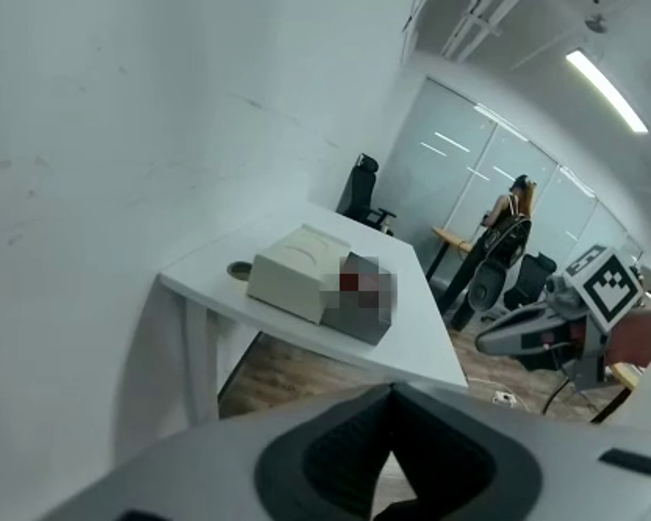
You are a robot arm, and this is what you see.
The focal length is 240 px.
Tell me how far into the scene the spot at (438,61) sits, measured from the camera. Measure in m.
1.935 meters

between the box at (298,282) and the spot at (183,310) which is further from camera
the spot at (183,310)

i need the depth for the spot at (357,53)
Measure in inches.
30.0 inches

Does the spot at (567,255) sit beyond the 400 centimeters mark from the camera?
no

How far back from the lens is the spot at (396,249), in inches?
38.0 inches

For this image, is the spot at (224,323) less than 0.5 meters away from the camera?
no

